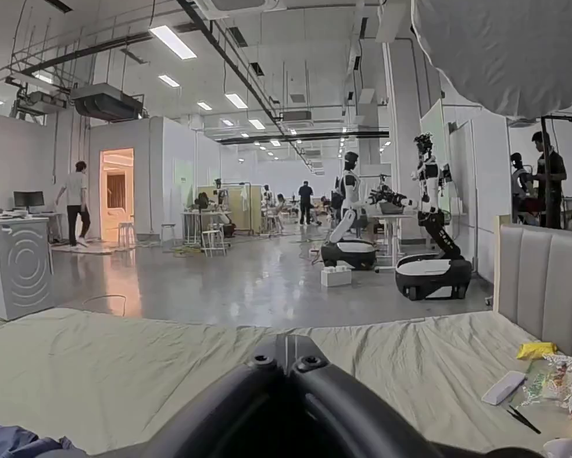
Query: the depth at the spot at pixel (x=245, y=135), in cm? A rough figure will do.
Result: 785 centimetres
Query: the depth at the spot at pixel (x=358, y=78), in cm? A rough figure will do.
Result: 722 centimetres
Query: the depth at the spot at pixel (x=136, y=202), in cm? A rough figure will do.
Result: 716 centimetres
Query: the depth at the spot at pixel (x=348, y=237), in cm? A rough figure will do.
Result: 449 centimetres
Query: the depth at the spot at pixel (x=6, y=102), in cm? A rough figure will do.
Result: 544 centimetres
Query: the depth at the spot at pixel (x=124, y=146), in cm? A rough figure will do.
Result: 713 centimetres
